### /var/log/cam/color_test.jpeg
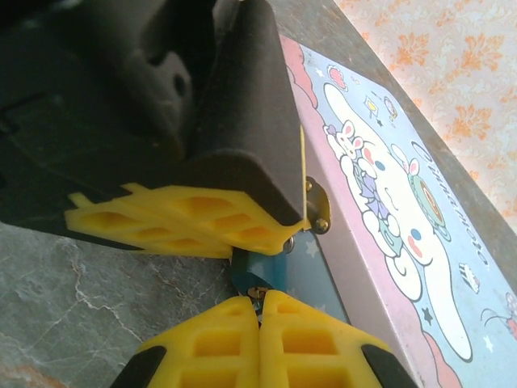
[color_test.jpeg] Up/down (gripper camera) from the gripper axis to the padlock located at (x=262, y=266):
Up
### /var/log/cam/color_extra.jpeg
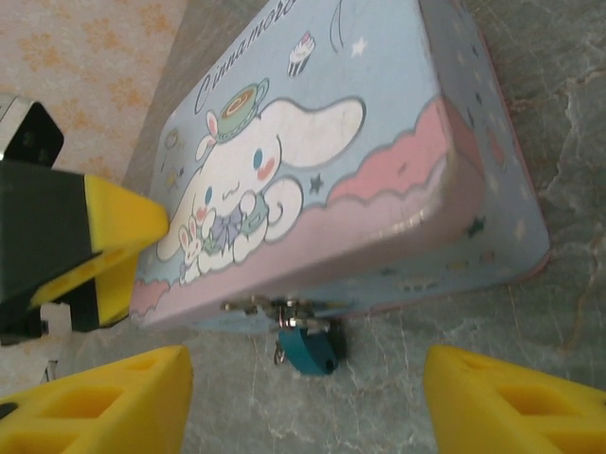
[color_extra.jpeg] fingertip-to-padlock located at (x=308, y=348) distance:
6.4 centimeters
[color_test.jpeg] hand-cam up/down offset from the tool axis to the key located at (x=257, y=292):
0.4 centimeters up
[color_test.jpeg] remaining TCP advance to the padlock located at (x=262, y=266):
0.7 centimeters
